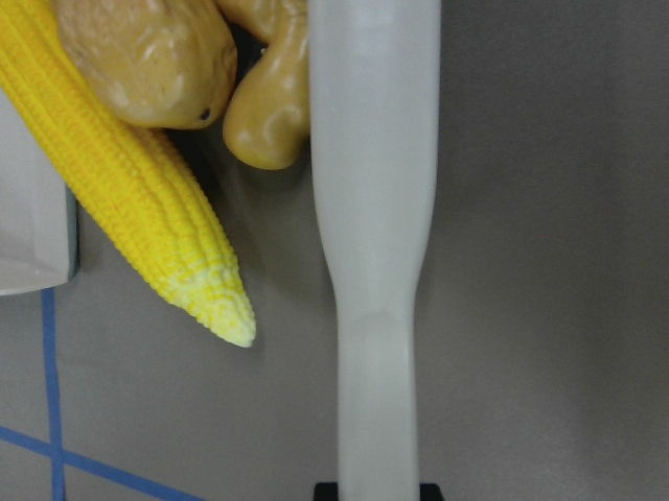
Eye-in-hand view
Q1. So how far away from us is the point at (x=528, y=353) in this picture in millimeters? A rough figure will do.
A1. 199 millimeters

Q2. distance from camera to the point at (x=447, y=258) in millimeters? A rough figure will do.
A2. 203 millimeters

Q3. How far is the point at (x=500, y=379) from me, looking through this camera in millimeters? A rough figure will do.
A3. 205 millimeters

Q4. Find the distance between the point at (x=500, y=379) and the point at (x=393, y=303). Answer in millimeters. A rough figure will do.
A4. 107 millimeters

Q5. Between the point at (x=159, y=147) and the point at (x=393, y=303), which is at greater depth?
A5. the point at (x=159, y=147)

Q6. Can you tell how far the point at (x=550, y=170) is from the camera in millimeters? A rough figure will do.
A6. 184 millimeters

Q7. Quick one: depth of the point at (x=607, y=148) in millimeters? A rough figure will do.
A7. 176 millimeters

